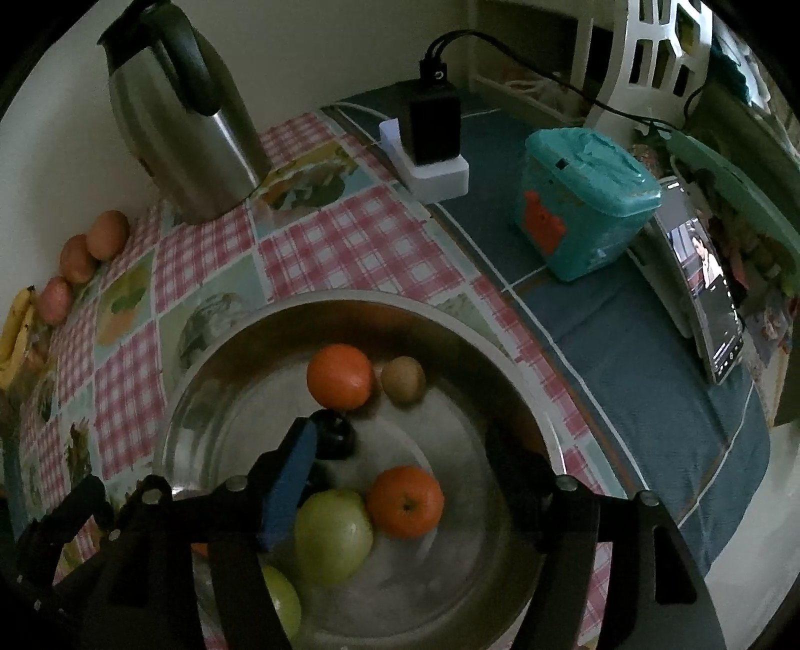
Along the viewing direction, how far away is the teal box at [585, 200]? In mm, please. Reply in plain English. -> About 131 mm.
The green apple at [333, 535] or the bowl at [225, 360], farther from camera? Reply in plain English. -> The bowl.
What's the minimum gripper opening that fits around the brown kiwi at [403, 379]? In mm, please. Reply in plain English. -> Approximately 25 mm.
